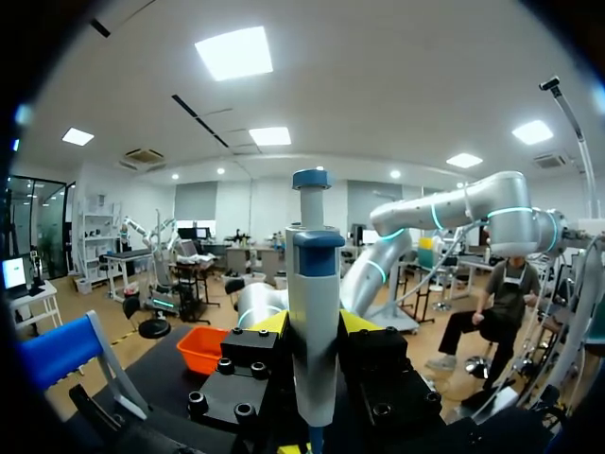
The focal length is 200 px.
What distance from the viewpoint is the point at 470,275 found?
2872 mm

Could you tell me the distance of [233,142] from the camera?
2.997m

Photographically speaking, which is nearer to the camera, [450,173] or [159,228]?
[159,228]

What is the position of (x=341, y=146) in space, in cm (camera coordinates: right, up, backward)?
(53.0, 162.9, -333.4)

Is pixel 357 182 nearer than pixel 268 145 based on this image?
No

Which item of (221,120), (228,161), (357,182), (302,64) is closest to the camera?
(302,64)

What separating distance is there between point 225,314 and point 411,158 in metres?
4.290

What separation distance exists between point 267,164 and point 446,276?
4.029 metres

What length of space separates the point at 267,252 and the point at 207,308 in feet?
5.300

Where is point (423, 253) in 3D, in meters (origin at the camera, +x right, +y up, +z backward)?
(1.429, -0.212, -2.313)

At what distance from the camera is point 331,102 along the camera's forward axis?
6.465 ft

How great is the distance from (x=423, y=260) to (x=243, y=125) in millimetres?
3092

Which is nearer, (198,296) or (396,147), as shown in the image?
(198,296)

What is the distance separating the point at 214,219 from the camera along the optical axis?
5198 mm

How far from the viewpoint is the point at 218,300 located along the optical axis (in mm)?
2884

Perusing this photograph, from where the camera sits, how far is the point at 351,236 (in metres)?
5.382

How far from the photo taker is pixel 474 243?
4.491 m

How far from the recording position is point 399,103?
1800 mm

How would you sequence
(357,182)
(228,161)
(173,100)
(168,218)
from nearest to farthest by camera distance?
(173,100) < (168,218) < (228,161) < (357,182)

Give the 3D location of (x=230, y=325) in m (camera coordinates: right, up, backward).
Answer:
(-0.988, -1.074, -2.108)

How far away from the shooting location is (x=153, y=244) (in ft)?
7.032

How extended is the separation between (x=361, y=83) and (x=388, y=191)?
4199mm

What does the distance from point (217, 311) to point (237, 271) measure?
4.452ft
